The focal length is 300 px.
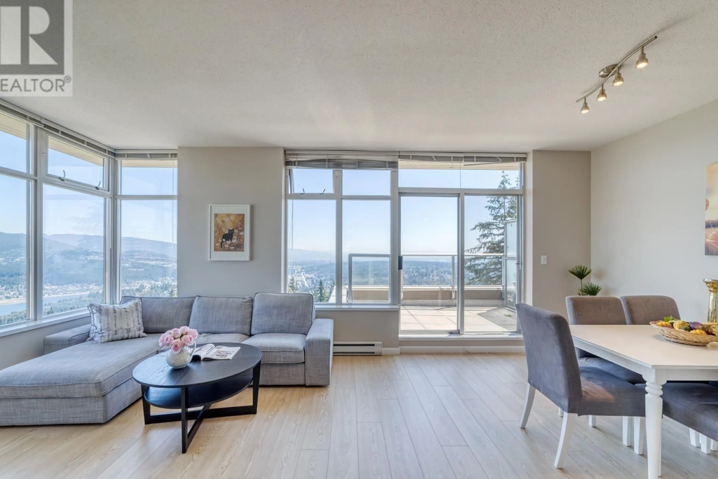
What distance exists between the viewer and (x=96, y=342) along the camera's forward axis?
300 cm

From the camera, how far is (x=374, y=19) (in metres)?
1.71

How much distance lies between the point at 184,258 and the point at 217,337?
4.09 feet

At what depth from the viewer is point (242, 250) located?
384 centimetres

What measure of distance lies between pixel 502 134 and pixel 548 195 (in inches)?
46.8

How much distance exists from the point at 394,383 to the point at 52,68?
3868 mm

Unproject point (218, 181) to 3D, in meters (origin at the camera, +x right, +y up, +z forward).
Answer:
(-1.82, 0.75, 3.88)

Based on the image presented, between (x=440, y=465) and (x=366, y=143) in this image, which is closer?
(x=440, y=465)

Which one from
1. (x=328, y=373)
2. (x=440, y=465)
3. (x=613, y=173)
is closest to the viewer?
(x=440, y=465)

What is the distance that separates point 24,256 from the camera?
2954 mm

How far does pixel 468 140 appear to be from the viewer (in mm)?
3630

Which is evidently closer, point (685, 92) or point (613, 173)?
point (685, 92)

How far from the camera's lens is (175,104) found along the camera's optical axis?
108 inches

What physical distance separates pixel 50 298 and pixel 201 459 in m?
2.72

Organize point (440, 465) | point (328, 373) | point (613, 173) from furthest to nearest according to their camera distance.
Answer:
1. point (613, 173)
2. point (328, 373)
3. point (440, 465)

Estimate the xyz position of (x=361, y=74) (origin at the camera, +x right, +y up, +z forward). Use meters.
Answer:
(0.02, 1.22, 2.23)

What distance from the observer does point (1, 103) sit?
2.72m

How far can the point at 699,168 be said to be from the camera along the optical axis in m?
2.68

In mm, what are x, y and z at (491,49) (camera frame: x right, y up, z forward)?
(859, 1231, 1942)

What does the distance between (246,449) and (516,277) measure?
3737mm

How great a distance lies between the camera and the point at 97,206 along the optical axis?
3859 millimetres

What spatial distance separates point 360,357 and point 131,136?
3.87 meters

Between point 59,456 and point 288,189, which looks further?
point 288,189
